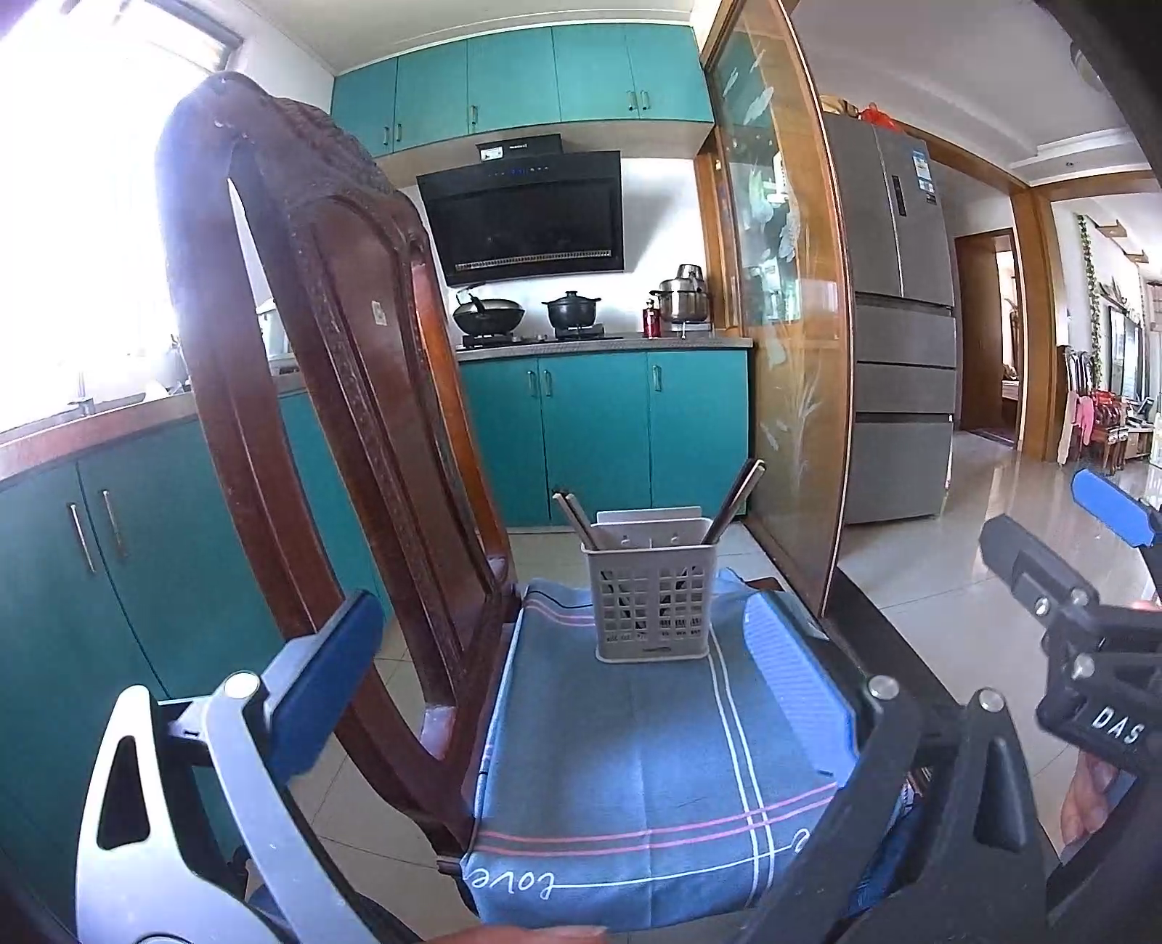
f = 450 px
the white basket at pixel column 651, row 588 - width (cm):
12.4
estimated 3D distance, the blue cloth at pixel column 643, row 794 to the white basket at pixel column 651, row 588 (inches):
8.2
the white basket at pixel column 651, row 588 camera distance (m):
0.434
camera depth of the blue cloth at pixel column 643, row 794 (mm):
288
